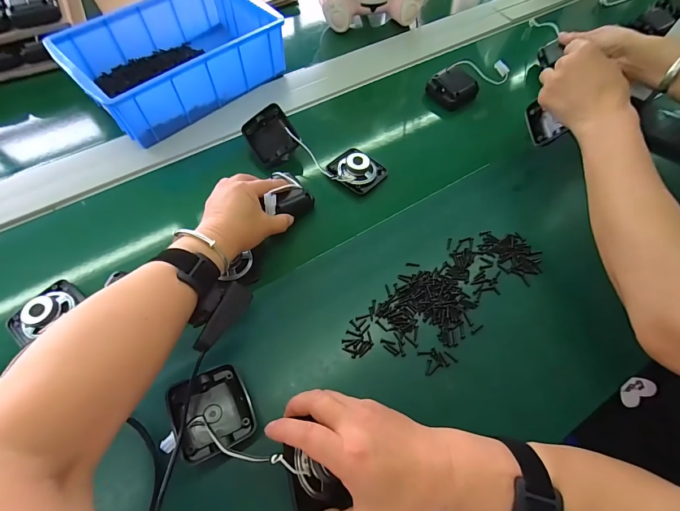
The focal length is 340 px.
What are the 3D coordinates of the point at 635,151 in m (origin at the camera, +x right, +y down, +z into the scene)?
(0.300, -0.106, 0.346)

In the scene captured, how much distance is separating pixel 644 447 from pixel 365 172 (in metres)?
0.559

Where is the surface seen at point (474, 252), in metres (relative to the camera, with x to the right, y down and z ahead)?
(0.167, -0.003, 0.424)

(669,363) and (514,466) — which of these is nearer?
(514,466)

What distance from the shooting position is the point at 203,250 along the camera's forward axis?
0.317 metres

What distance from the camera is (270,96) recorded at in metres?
0.600

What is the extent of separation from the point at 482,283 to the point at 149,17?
0.660 metres

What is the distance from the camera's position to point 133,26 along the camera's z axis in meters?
0.552

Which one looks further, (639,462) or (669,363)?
(639,462)

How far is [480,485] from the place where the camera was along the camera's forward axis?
24.0cm

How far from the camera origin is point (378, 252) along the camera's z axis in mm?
432

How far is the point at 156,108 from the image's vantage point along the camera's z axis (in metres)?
0.474

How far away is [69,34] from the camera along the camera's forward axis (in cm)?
50.6

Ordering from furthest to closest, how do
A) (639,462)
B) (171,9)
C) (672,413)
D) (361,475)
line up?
(171,9)
(639,462)
(672,413)
(361,475)

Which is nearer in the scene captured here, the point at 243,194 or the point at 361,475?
the point at 361,475

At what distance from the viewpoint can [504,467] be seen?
0.247 m

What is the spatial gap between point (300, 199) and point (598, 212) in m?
0.337

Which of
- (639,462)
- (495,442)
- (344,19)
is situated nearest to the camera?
(495,442)

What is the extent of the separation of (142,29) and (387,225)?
0.523m

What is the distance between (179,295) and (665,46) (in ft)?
2.220

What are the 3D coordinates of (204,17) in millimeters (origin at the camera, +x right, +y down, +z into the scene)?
(-247, -434, 622)

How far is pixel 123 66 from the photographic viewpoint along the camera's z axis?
57.0 centimetres

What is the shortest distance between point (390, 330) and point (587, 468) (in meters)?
0.193
